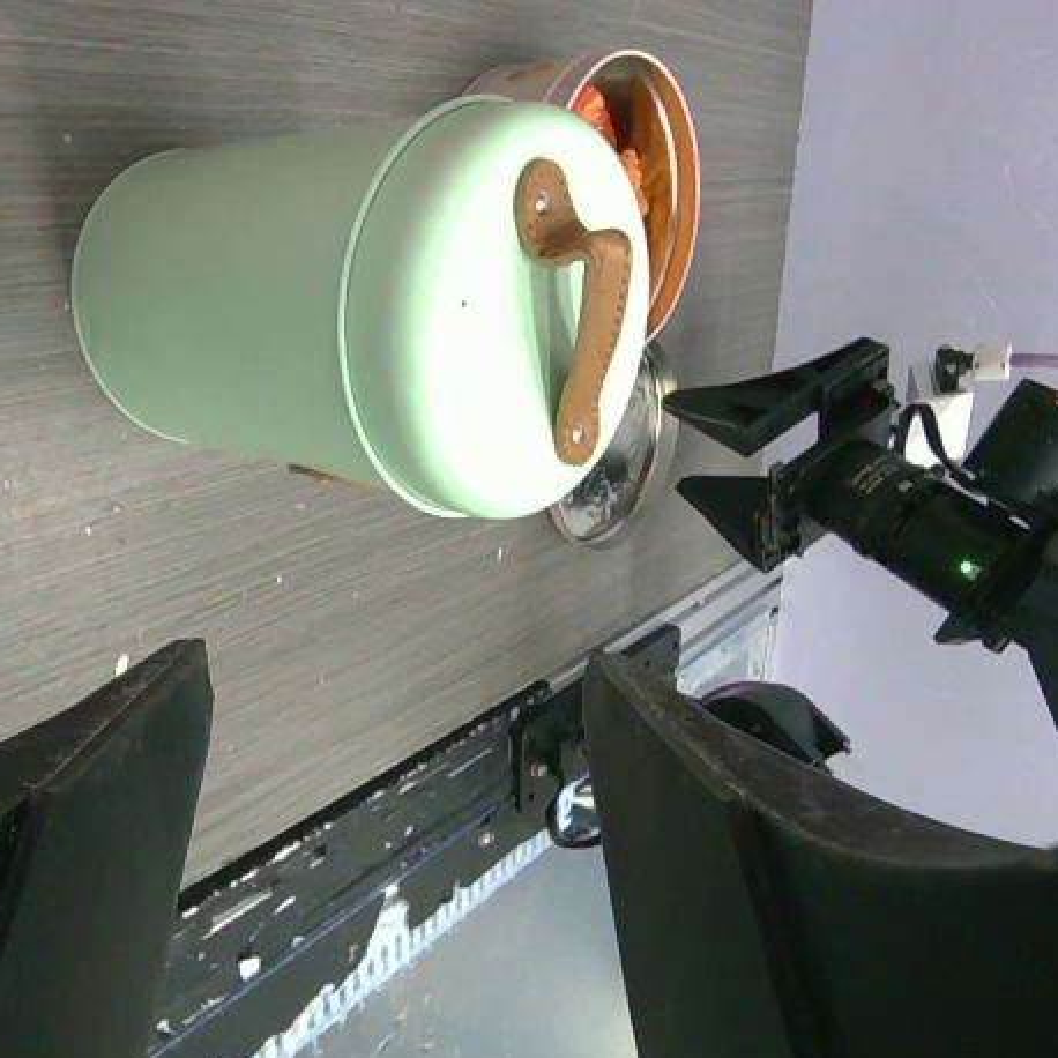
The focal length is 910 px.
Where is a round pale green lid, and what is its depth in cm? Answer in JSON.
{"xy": [456, 324], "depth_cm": 20.8}
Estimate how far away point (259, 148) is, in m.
0.258
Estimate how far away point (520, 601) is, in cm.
54.3
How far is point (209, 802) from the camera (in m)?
0.400
